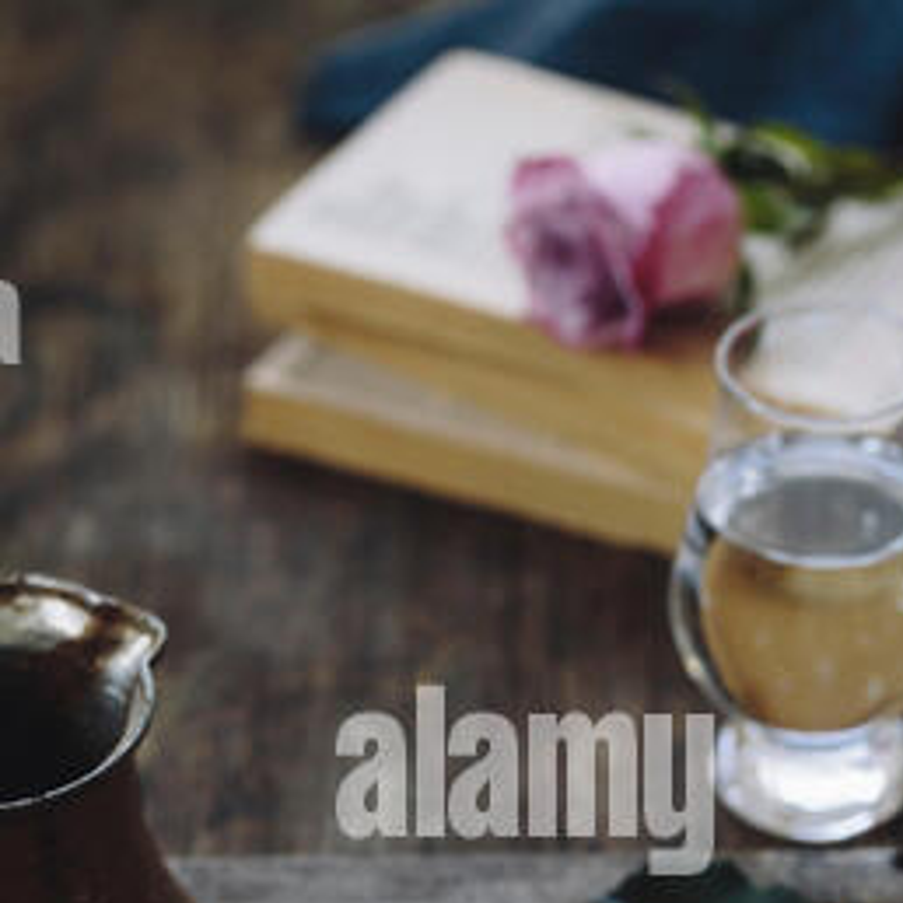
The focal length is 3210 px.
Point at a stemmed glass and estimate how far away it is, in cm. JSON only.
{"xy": [820, 572], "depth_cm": 75.1}
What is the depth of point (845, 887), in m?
0.753
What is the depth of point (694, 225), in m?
0.849
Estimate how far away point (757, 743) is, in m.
0.809
